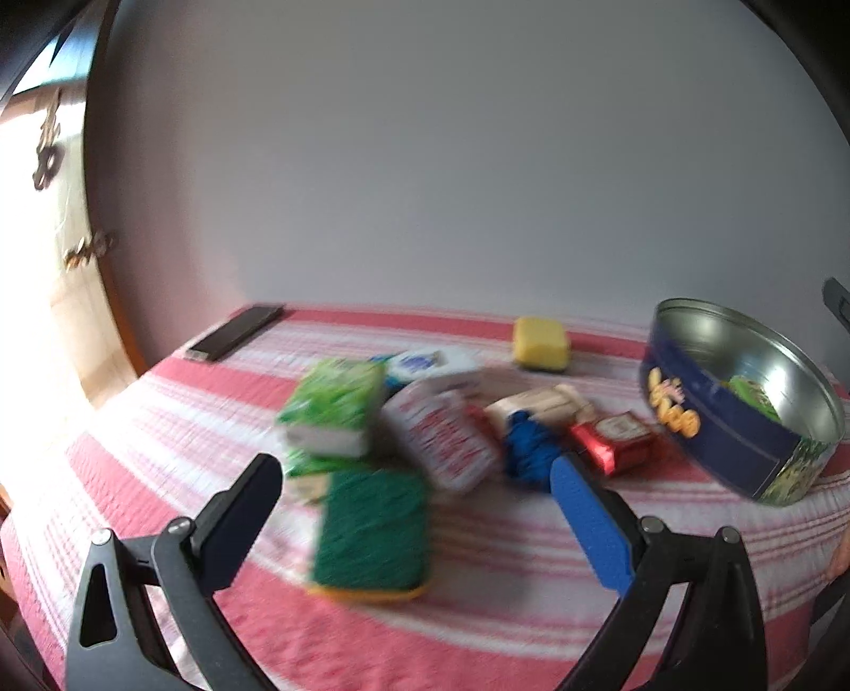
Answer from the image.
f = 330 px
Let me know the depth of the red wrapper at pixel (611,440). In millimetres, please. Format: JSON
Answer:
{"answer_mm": 176}
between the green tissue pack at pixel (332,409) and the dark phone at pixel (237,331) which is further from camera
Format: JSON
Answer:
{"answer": "dark phone"}
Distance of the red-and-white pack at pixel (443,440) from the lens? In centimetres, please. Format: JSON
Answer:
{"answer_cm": 18.0}
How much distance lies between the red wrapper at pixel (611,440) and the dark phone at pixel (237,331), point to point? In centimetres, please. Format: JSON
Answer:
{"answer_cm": 42.0}
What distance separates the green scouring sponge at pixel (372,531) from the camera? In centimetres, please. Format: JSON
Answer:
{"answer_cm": 13.2}
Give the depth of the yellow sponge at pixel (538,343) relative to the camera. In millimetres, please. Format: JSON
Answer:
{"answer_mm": 282}
